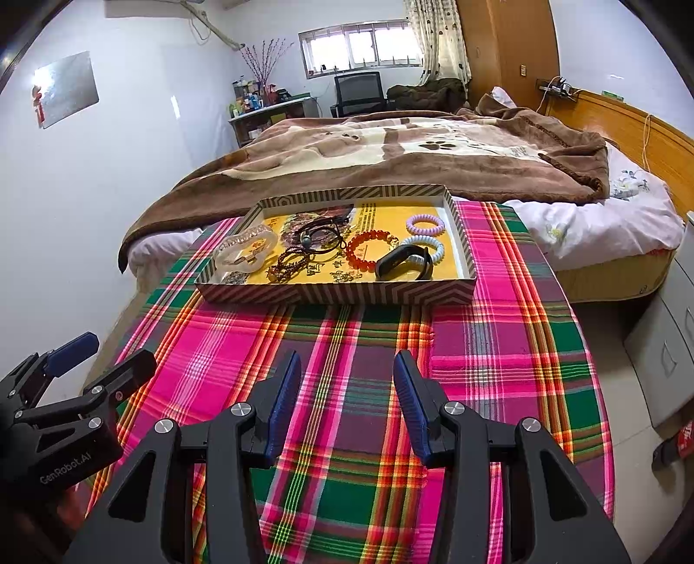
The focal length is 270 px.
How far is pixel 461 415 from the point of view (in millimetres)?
72

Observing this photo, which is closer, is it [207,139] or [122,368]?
[122,368]

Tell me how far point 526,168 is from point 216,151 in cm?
217.4

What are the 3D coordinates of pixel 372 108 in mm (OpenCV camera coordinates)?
(257, -1685, 2044)

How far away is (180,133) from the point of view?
4.564 ft

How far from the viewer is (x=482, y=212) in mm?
375

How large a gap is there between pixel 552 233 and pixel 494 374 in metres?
0.438

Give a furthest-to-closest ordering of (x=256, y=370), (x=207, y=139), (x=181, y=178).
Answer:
(x=207, y=139)
(x=181, y=178)
(x=256, y=370)

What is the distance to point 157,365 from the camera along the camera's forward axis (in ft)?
0.832

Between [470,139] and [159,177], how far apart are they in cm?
175.8

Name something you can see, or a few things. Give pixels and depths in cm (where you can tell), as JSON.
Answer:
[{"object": "red bead bracelet", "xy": [369, 252]}, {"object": "striped shallow tray", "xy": [338, 295], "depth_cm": 26.8}, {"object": "purple coil tie", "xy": [425, 224]}, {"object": "black band", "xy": [406, 263]}]

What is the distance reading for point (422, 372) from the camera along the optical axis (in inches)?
8.18

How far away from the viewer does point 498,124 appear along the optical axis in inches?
43.28

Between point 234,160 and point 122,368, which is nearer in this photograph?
point 122,368

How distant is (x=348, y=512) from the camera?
0.136 meters

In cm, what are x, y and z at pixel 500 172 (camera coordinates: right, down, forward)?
(45.2, -34.4, 62.7)

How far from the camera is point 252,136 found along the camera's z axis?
2081mm

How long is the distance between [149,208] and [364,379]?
32.09 inches
